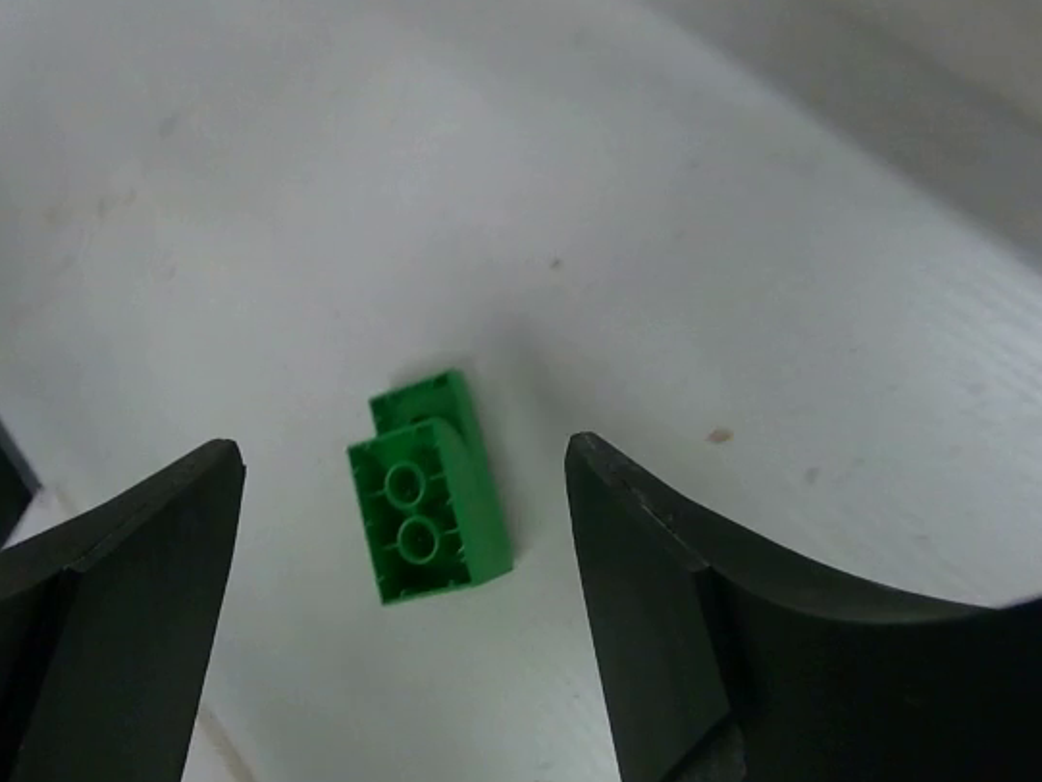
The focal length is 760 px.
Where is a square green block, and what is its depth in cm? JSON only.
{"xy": [436, 532], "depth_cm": 21.2}
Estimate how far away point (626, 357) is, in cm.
22.3
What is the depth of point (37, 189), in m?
0.359
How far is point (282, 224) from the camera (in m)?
0.287
